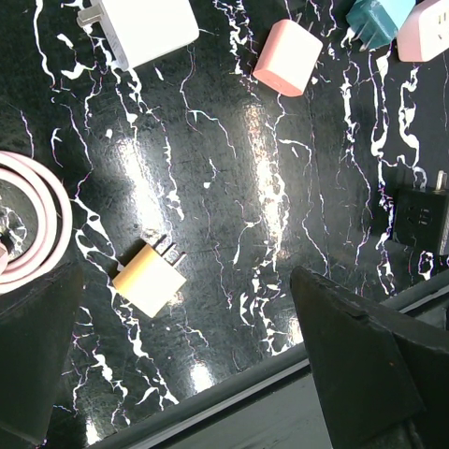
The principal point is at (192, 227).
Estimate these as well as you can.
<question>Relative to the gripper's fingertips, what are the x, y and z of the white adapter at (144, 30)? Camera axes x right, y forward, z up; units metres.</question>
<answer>[-0.029, 0.088, 0.149]</answer>
